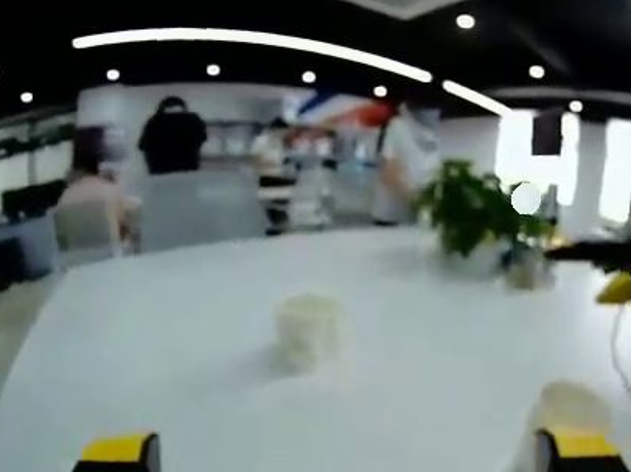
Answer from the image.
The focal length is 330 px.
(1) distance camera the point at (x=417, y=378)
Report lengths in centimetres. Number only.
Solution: 37.9
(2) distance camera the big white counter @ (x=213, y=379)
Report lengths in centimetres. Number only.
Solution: 37.1
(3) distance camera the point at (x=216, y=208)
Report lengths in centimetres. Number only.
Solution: 113.5
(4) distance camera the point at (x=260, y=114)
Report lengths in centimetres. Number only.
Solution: 511.4
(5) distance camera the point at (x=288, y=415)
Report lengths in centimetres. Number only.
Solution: 31.3
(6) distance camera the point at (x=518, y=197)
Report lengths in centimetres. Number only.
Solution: 72.7
